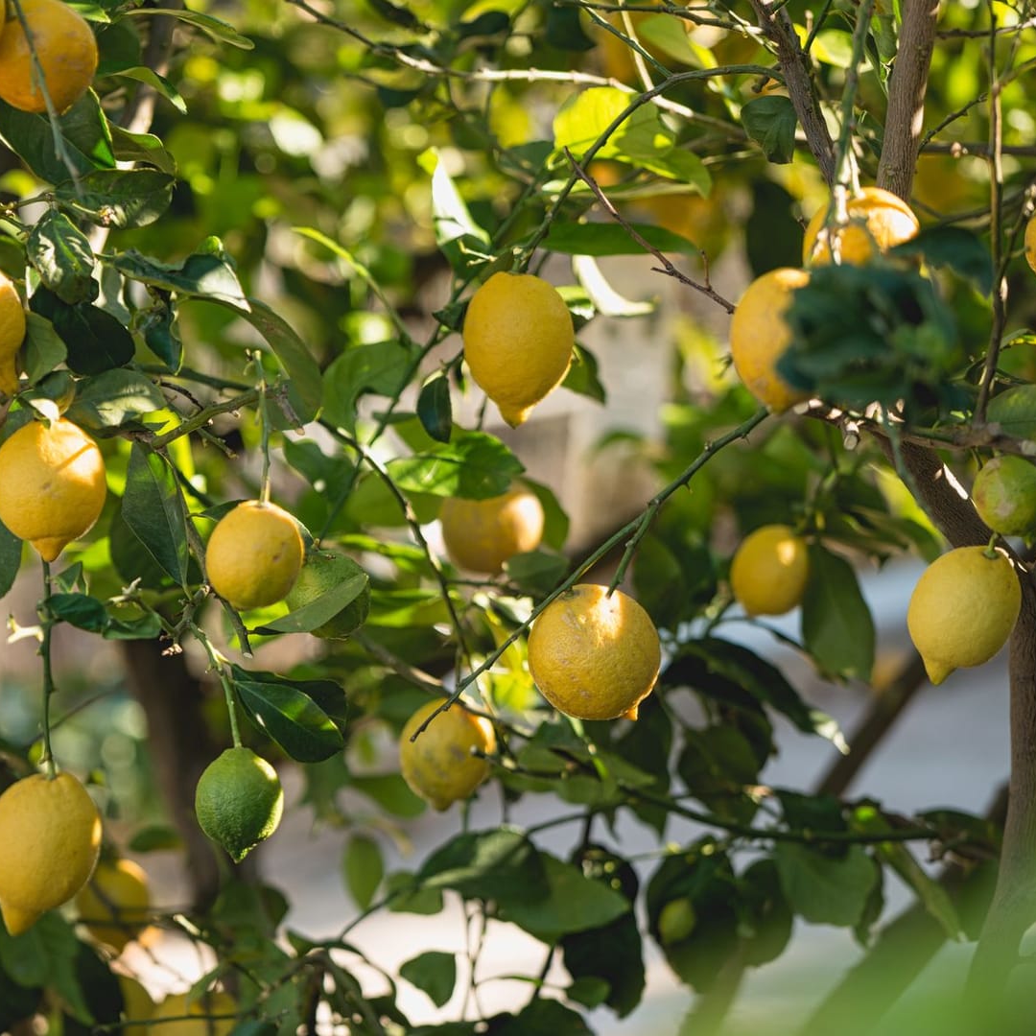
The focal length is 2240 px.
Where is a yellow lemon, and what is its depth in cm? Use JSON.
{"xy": [38, 847], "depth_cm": 113.0}
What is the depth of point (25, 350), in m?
1.020
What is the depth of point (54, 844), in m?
1.130
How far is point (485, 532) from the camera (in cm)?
146.9
